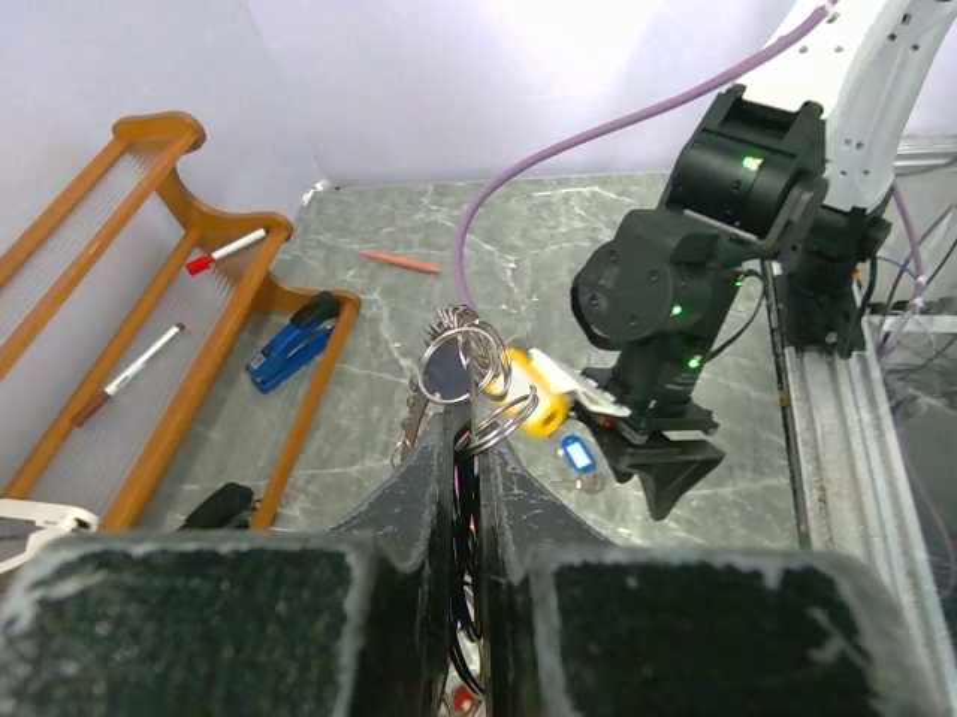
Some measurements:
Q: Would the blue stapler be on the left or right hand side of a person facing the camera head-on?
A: Right.
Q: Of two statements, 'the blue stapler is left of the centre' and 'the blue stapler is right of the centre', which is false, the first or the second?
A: The second.
